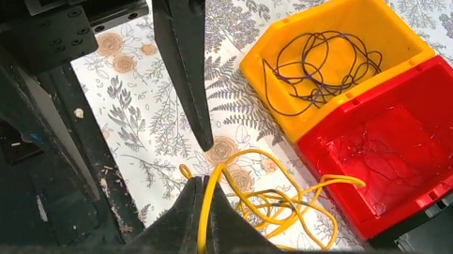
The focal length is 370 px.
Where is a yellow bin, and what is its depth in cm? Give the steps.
Pixel: (359, 12)
Edge pixels: (260, 98), (395, 14)
Apparent size = √((395 - 260)² + (98 - 14)²) = 159 px
Real size ≈ 18.5 cm
Depth = focal length × real size / apparent size = 370 × 18.5 / 159 = 43.1 cm
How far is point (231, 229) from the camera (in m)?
0.09
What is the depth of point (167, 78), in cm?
47.2
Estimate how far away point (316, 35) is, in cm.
45.7
